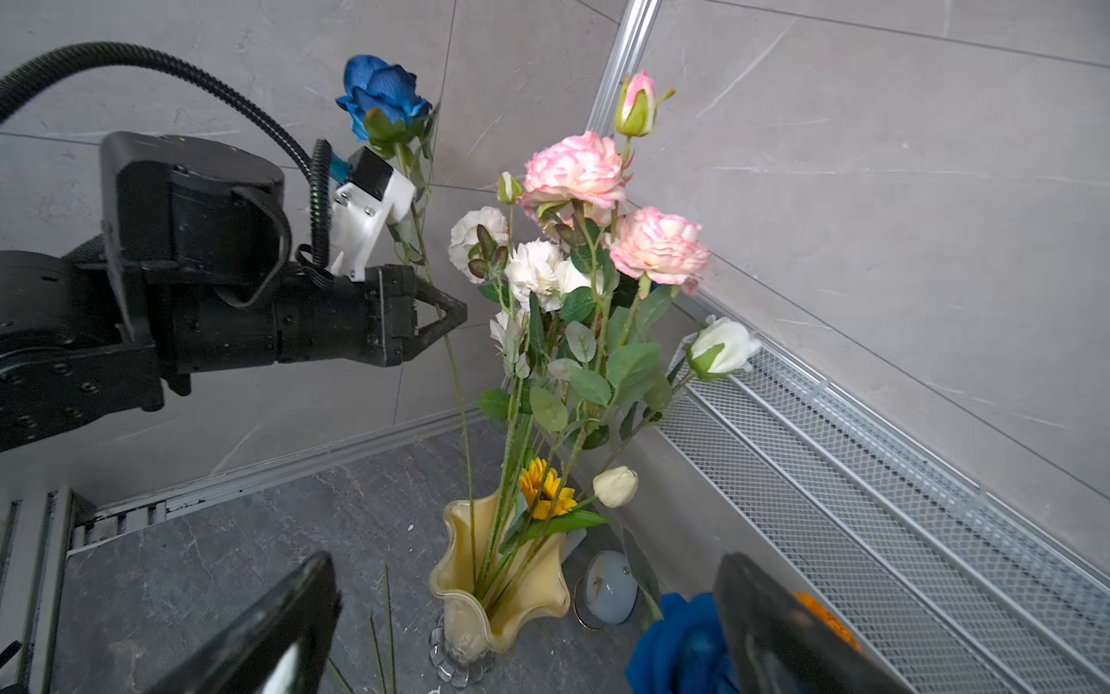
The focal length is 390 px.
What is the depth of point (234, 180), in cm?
18.4
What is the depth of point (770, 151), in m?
0.477
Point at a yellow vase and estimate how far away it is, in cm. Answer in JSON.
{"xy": [487, 632], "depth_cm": 33.8}
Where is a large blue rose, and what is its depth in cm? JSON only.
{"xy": [379, 85], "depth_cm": 27.7}
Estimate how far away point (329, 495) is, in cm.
61.3
